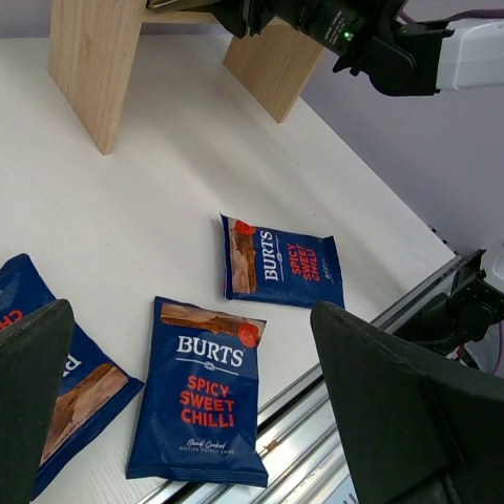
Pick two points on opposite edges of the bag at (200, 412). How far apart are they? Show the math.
Actual size: about 17.4 cm
Edges: (196, 481), (207, 311)
Apparent size = sqrt((207 - 196)^2 + (481 - 311)^2) = 170 px
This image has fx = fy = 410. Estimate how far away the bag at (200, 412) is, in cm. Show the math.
Distance from the camera = focal length * actual size / apparent size = 410 * 17.4 / 170 = 42.0 cm
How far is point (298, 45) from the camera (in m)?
0.728
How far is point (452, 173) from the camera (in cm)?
79.7
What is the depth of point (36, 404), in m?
0.113
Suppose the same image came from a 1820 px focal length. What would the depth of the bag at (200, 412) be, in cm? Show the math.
Distance from the camera = focal length * actual size / apparent size = 1820 * 17.4 / 170 = 186.3 cm
